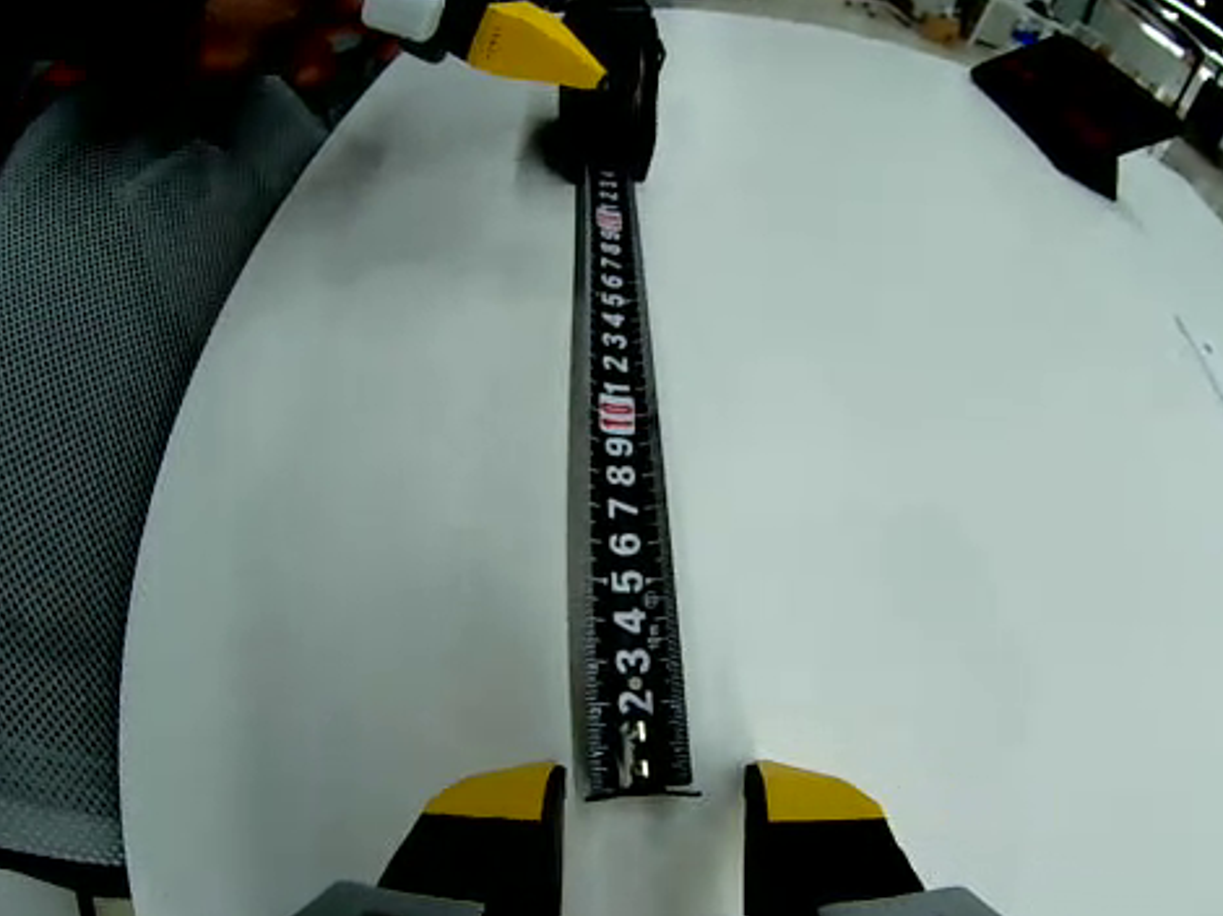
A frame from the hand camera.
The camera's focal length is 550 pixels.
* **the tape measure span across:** 2.4 cm
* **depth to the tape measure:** 13.0 cm
